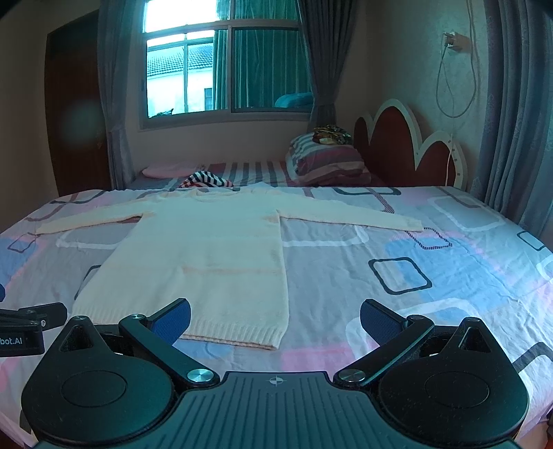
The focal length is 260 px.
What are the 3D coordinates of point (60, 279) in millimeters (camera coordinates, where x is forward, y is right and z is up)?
(387, -440, -85)

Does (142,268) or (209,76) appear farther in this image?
(209,76)

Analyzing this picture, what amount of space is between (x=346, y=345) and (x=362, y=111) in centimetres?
227.3

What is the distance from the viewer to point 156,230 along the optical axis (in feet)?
1.88

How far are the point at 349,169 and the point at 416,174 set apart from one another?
0.46 m

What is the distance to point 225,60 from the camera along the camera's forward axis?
187.6cm

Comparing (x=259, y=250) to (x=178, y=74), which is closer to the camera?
(x=259, y=250)

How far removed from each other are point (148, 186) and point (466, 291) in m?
1.94

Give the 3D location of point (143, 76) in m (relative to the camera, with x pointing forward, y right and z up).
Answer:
(1.809, -1.217, 1.510)

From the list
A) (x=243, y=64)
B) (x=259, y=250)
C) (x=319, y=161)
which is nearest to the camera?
(x=259, y=250)

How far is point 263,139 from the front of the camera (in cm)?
217.0

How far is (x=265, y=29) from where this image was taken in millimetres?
1755

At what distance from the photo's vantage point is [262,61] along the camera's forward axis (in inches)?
75.39

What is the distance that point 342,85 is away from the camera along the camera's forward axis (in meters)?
1.96

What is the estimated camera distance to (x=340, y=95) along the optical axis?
2005 millimetres

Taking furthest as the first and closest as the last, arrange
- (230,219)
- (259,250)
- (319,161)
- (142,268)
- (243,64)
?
(243,64) > (319,161) > (230,219) > (259,250) > (142,268)

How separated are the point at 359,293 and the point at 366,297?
0.02 metres

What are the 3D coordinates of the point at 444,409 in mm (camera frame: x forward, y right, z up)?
(37, 37, -37)

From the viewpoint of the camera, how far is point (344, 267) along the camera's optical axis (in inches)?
18.70

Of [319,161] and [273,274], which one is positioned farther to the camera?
[319,161]

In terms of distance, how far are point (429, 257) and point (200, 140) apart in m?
2.12

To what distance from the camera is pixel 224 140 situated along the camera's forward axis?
2.14 m

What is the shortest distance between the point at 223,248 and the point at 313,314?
237 millimetres
